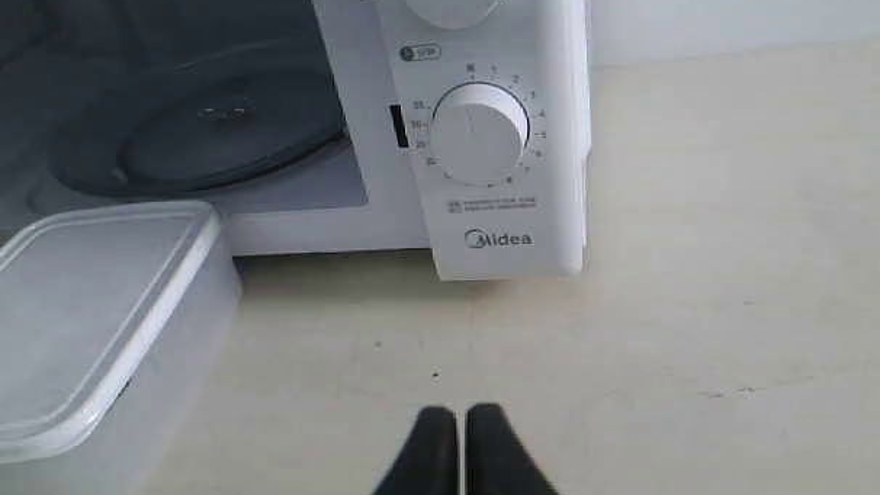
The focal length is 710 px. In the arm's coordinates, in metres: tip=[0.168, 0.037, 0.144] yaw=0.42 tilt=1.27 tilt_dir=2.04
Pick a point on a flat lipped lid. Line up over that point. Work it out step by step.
Flat lipped lid: at (102, 340)
Spot straight below the gripper: below the image
Error right in the image ≈ -0.189 m
Error up in the image ≈ 0.175 m
Image right, in the arm's axes = (cos(yaw), sin(yaw)) = (cos(0.42), sin(0.42)) = (0.913, 0.408)
Image up, in the arm's axes = (-sin(yaw), cos(yaw)) = (-0.408, 0.913)
Move = error right × image right + error up × image up = -0.189 × (0.913, 0.408) + 0.175 × (-0.408, 0.913) = (-0.244, 0.083) m
Goal = tip + move = (0.168, 0.037) + (-0.244, 0.083) = (-0.076, 0.120) m
Distance to move = √((-0.244)² + 0.083²) = 0.258 m
Lined up before the move (within 0.02 m)? 0.258 ≥ 0.02, so no
